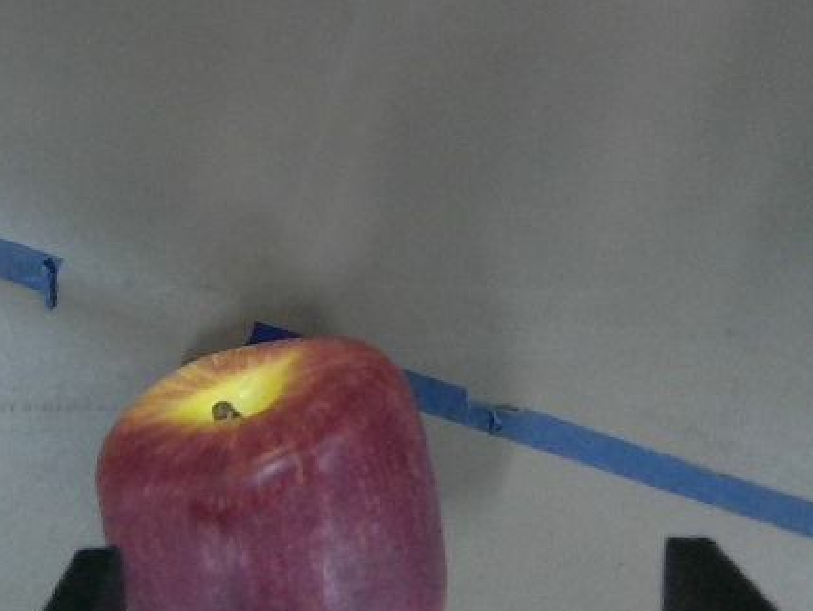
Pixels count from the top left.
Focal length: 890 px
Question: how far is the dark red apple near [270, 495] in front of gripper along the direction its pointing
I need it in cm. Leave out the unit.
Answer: 0.9

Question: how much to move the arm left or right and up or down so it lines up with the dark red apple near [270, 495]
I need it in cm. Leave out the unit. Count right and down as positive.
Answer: [-2.2, -0.9]

